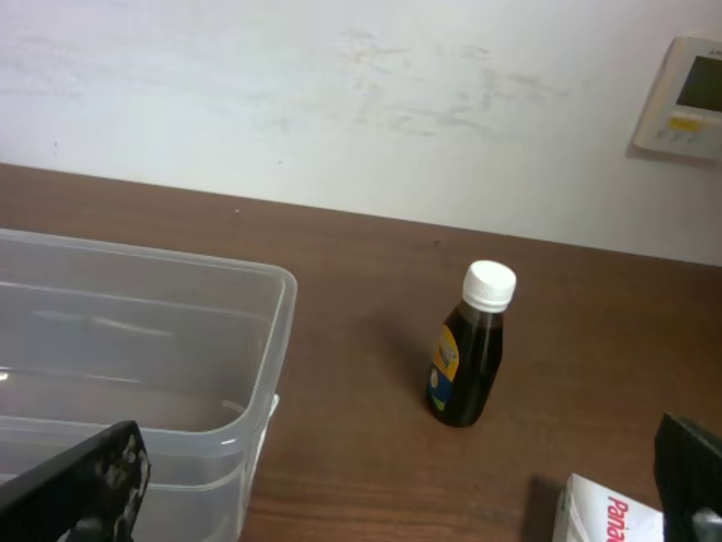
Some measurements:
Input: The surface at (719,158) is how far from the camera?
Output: 23.8 inches.
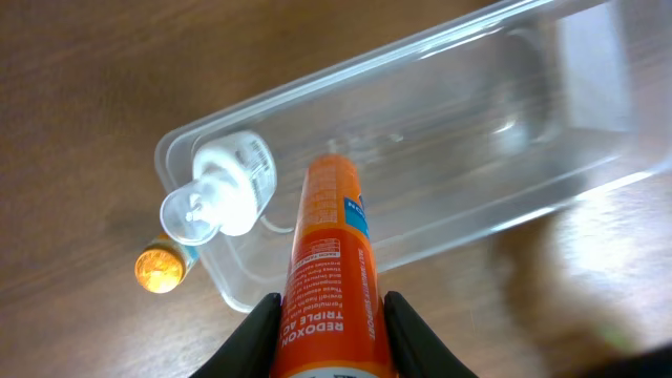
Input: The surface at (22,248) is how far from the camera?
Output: 12.6 inches.
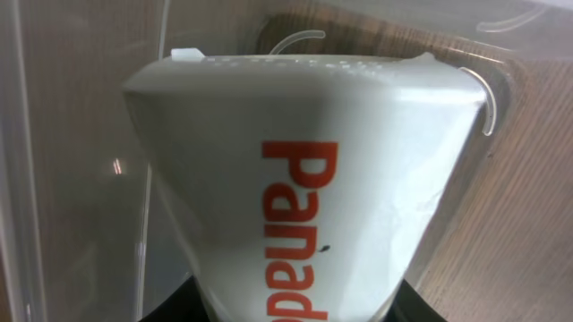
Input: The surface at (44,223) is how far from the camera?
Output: 7.4 inches.
